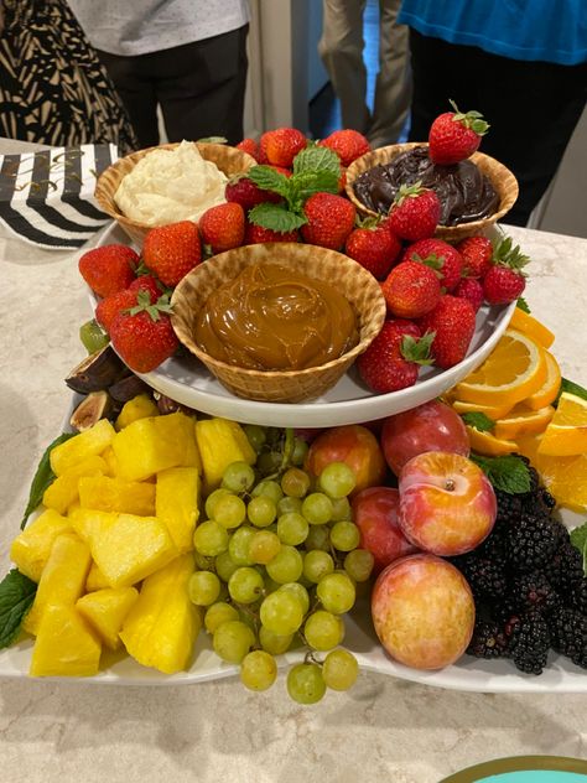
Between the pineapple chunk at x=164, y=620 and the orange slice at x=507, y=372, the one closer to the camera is the pineapple chunk.
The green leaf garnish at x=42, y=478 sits 22.7 in from the camera.
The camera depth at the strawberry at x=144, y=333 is 19.5 in.
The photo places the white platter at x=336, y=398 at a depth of 20.5 in.
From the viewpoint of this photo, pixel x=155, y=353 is 19.8 in away.
